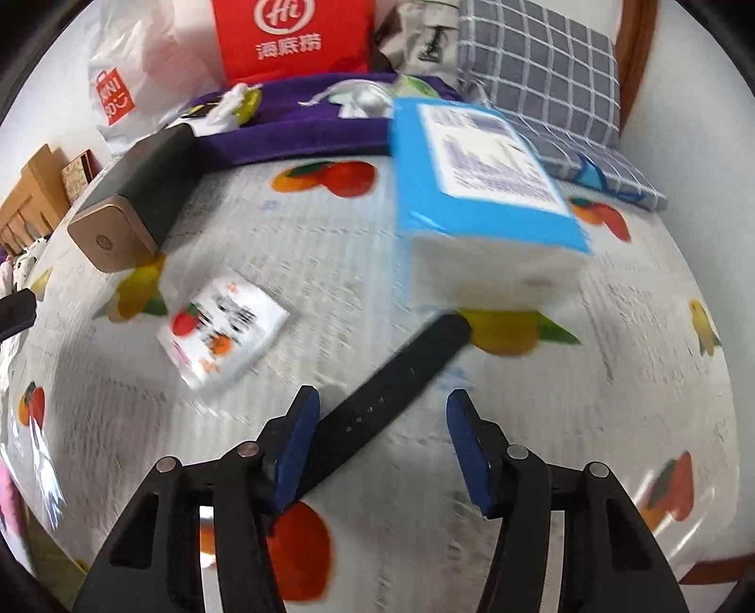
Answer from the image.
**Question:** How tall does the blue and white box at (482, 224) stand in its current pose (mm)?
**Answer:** 60 millimetres.

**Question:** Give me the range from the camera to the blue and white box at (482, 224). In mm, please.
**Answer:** 102 millimetres.

